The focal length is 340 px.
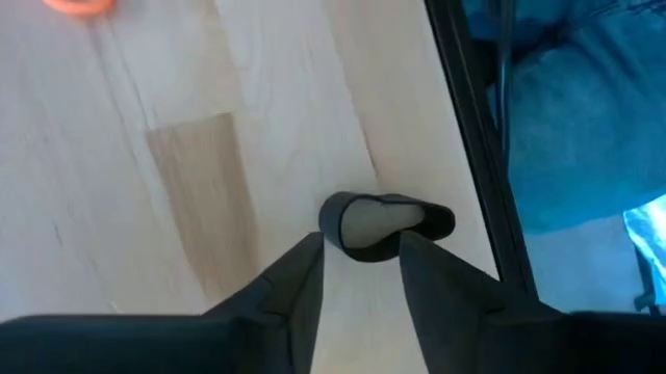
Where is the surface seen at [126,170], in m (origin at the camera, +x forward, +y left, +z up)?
(0.116, 0.072, 0.007)

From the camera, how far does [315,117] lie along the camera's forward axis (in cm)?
13.9

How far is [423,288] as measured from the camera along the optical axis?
0.085m

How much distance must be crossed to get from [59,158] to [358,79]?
113mm

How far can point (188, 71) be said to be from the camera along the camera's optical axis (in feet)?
0.403

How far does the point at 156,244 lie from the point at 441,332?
0.323 ft

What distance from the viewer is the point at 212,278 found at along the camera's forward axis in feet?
0.412

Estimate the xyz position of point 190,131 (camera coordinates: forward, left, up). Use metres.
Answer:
(0.123, 0.053, 0.021)

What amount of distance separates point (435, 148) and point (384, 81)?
39 millimetres

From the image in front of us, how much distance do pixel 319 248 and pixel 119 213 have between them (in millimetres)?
75

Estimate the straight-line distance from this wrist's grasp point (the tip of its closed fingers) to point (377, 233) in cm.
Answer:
2.9

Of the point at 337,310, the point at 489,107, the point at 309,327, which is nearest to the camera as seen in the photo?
the point at 309,327

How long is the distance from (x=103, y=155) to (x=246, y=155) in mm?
47

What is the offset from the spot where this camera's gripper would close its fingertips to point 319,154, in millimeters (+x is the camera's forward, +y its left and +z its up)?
(30, 16, 34)

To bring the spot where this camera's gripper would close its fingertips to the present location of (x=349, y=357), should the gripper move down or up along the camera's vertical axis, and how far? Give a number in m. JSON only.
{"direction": "down", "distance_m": 0.053}

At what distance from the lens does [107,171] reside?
0.375 ft

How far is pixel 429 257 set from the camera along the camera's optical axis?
0.278 ft

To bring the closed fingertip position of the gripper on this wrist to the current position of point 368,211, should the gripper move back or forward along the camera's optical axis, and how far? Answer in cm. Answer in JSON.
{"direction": "forward", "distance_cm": 2.9}

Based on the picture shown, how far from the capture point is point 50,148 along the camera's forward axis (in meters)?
0.109

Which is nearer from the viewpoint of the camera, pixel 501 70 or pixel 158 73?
pixel 158 73

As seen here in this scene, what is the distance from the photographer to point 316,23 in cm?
14.0

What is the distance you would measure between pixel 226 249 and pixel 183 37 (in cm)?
8.0

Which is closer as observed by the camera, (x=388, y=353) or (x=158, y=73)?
(x=158, y=73)

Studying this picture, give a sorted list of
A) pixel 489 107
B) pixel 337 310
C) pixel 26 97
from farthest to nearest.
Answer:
pixel 489 107 → pixel 337 310 → pixel 26 97

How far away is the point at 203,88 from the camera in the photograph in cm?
12.5

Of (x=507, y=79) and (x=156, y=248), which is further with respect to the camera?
(x=507, y=79)

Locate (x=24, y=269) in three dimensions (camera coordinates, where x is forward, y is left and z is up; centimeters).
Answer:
(10.6, 9.9, -2.5)
